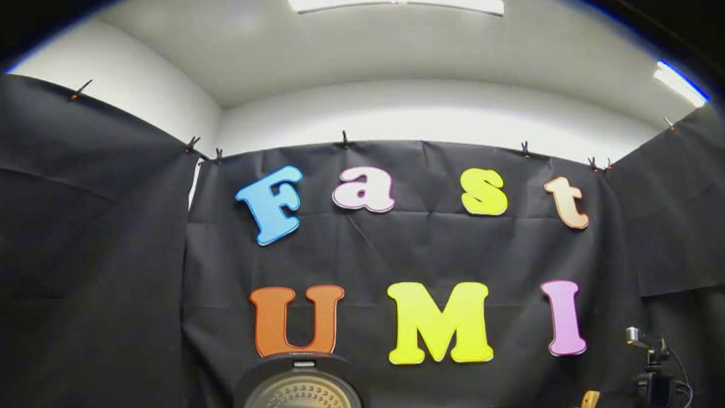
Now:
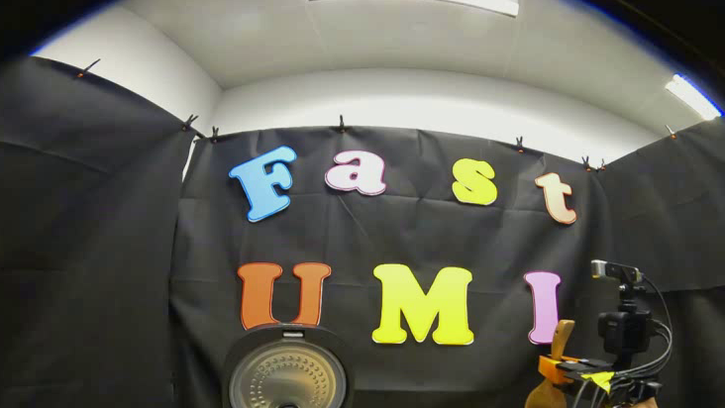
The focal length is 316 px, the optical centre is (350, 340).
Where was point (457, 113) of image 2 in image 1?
[459, 122]
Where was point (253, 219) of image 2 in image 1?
[262, 242]
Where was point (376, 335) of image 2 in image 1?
[394, 356]
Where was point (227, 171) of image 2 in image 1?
[233, 194]
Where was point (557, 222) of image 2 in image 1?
[570, 228]
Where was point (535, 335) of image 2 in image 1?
[555, 347]
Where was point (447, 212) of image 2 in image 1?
[458, 225]
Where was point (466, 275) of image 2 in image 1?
[481, 289]
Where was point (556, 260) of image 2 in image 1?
[572, 268]
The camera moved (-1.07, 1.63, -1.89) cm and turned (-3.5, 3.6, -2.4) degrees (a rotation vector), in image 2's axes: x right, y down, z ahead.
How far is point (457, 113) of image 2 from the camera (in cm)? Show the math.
In image 1: (459, 122)
Lens distortion: too large to triangulate
Estimated depth ≈ 102.5 cm
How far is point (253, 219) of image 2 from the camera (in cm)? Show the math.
In image 1: (262, 242)
Lens distortion: too large to triangulate
Estimated depth ≈ 98.2 cm
